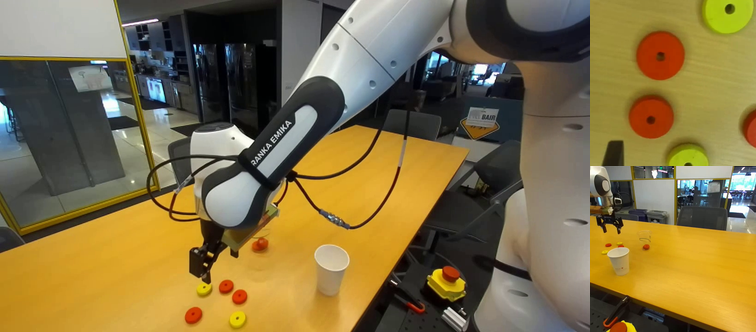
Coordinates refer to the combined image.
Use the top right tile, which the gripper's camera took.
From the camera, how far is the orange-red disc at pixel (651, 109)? 255 mm
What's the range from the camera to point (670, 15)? 244 mm
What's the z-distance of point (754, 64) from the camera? 263 mm
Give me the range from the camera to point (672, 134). 275 mm
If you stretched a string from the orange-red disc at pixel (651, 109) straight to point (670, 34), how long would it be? 62 mm
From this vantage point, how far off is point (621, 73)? 253 mm
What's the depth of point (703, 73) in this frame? 260 mm
